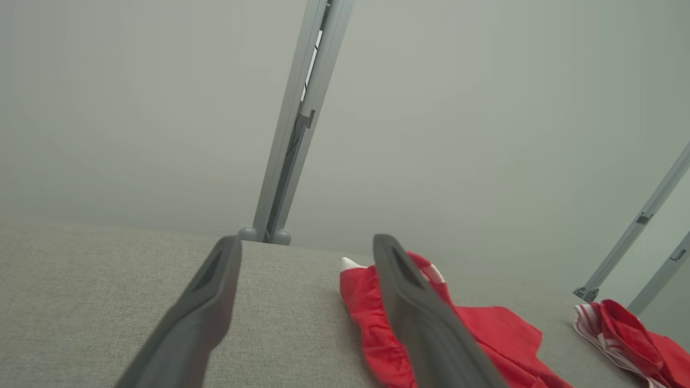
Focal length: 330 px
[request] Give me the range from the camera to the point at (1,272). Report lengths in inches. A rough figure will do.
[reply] 9 inches
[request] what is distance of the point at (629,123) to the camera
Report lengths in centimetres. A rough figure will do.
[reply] 87 centimetres
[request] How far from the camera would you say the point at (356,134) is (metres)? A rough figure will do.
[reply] 0.68 metres
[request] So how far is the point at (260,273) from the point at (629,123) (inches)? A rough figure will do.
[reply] 39 inches
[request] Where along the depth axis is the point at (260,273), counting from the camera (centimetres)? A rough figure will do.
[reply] 33 centimetres
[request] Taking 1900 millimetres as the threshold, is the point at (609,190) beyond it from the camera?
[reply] no
